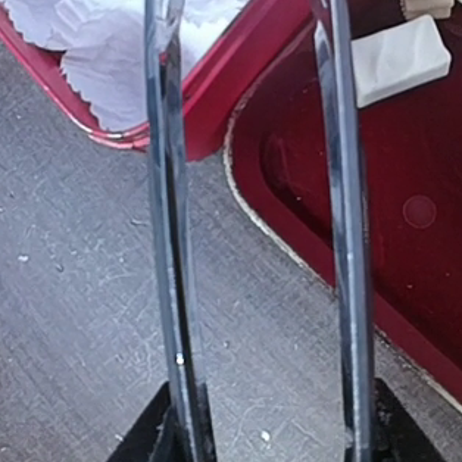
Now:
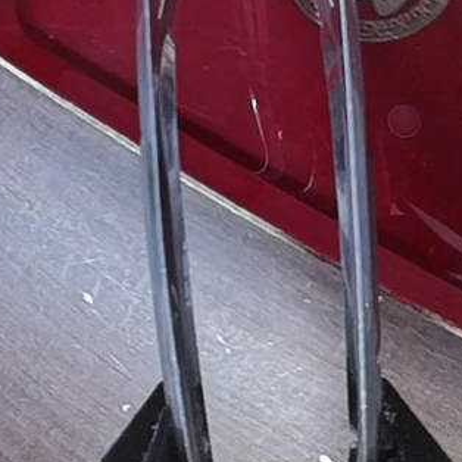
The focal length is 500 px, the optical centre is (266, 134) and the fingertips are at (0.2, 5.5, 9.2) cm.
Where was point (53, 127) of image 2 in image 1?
[277, 283]
